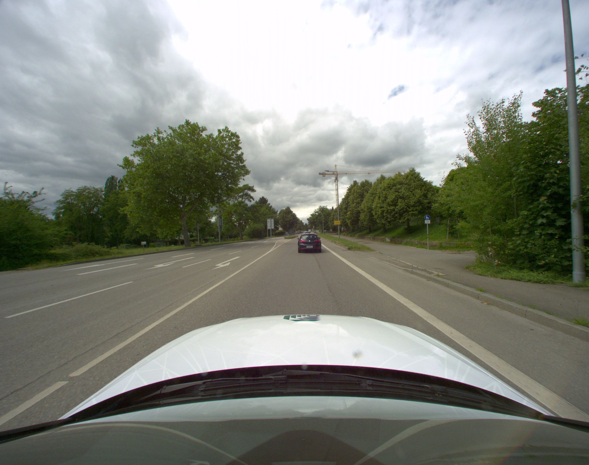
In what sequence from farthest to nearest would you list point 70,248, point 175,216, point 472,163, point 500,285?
point 175,216, point 70,248, point 472,163, point 500,285

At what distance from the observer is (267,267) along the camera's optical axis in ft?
32.1

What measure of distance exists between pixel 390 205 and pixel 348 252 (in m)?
13.4

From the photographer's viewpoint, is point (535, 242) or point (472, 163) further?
point (472, 163)

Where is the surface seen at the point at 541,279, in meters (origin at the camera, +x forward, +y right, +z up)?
(5.59, 6.17, -1.21)

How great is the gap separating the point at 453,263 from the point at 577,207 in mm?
5976

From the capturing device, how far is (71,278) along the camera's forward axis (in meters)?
8.04

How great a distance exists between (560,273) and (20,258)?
25.5 m

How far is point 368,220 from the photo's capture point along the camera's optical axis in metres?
35.7

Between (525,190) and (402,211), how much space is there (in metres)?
19.2

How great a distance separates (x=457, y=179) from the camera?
302 inches

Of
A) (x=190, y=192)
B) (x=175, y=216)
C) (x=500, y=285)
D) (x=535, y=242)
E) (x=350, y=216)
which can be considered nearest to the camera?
(x=500, y=285)

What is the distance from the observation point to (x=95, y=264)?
1177 centimetres

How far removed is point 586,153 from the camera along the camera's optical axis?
14.9 feet

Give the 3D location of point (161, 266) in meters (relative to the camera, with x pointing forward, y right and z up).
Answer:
(10.67, -6.65, -1.68)

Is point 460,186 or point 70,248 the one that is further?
point 70,248

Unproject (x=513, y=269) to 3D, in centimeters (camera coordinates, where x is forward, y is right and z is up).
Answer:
(673, 655, -115)

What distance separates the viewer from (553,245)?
5.77 m

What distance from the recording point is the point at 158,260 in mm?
13452

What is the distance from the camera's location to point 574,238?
529 cm

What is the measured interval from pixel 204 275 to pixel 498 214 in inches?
404

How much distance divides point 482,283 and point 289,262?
761cm

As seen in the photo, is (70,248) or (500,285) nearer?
(500,285)
